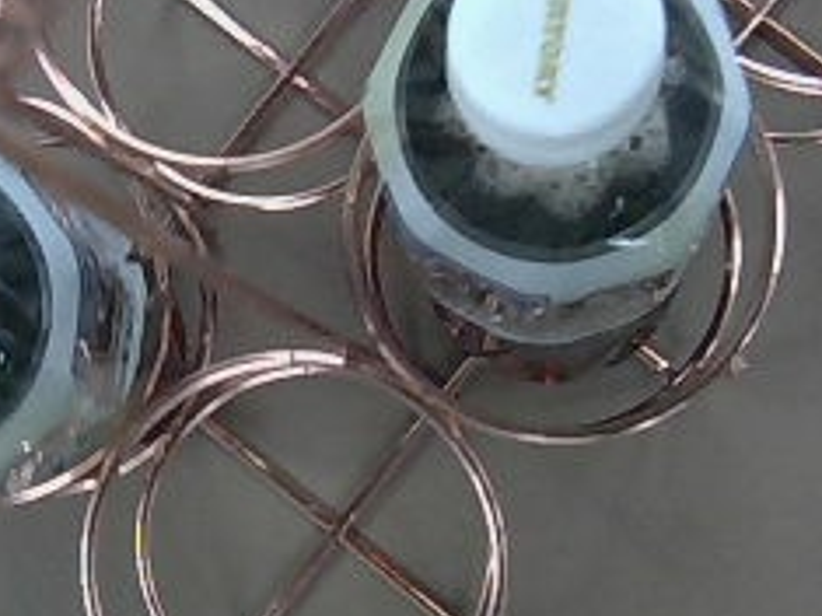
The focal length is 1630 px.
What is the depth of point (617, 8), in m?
0.23
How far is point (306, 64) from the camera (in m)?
0.43
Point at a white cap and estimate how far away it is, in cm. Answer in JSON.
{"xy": [561, 15], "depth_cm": 23.5}
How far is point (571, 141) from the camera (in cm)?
23.7
